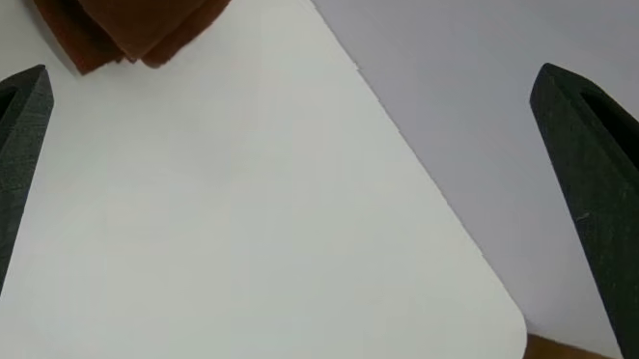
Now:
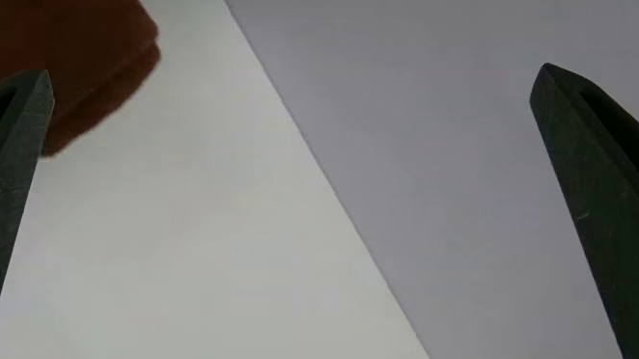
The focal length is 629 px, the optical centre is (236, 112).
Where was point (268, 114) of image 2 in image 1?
[323, 43]
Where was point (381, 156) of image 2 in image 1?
[416, 64]
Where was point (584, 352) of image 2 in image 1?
hidden
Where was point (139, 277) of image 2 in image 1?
[231, 171]
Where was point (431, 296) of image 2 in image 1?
[473, 186]
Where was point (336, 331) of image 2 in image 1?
[394, 222]
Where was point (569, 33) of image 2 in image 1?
out of view
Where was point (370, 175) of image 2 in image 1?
[410, 83]
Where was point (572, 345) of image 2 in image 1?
hidden
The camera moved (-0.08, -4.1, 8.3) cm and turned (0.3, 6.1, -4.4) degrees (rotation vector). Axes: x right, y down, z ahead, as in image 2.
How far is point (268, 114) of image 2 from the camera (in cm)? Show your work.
Same point in image 1: (323, 43)
Lens distortion: small
Corrected for the turn = (323, 43) rotated by (-0.3, -6.1, 4.4) degrees = (260, 51)
Shift in y = 51 - 114 = -63 px
Pixels from centre = 51 - 112 = -61 px
Depth = (focal length * move down - pixels from centre * move ahead) / shift = (629 * (-4.1) - (-61) * 8.3) / (-63) = (-2578.9 - (-506.3)) / (-63) = -2072.6 / (-63) = 32.9 cm
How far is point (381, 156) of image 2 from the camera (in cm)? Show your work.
Same point in image 1: (416, 64)
Lens distortion: small
Corrected for the turn = (416, 64) rotated by (-0.3, -6.1, 4.4) degrees = (348, 80)
Shift in y = 80 - 156 = -76 px
Pixels from centre = 80 - 112 = -32 px
Depth = (focal length * move down - pixels from centre * move ahead) / shift = (629 * (-4.1) - (-32) * 8.3) / (-76) = (-2578.9 - (-265.6)) / (-76) = -2313.3 / (-76) = 30.4 cm
